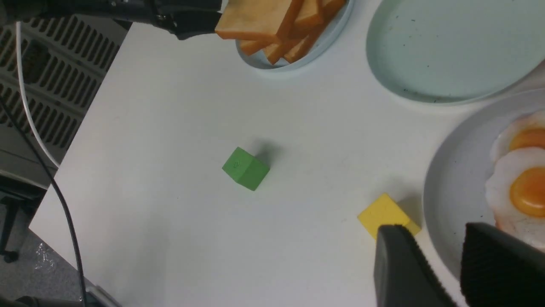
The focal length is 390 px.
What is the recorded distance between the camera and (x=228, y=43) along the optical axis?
1.995 ft

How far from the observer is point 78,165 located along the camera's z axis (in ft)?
2.352

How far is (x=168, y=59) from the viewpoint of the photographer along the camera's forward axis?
0.686 meters

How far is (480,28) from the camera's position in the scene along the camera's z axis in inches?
15.30

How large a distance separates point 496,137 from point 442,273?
12.7cm

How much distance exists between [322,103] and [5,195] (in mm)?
2147

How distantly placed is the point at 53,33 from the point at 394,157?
839 millimetres

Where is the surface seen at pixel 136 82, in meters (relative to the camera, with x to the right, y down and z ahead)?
(-0.266, -0.145, 0.717)

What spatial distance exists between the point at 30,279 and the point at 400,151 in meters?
2.065

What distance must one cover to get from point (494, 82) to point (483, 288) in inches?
12.21

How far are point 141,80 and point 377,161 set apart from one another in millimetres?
495

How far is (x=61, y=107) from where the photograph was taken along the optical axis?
3.078 ft

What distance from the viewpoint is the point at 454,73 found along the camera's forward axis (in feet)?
1.268

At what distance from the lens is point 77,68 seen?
0.935 meters

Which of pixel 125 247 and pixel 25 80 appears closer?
pixel 125 247

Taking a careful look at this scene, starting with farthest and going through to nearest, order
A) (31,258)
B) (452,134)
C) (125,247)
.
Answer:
1. (31,258)
2. (125,247)
3. (452,134)

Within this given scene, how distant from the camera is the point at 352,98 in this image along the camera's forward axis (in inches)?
17.45

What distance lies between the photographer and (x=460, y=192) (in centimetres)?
34.1

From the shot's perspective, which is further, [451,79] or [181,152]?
[181,152]

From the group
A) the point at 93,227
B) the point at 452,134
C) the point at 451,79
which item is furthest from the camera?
the point at 93,227

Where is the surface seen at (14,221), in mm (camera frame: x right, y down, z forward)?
(-1434, 328, 2087)

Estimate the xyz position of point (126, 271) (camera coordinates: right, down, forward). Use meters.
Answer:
(-0.214, 0.155, 0.541)

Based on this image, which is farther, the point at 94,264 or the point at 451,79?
the point at 94,264
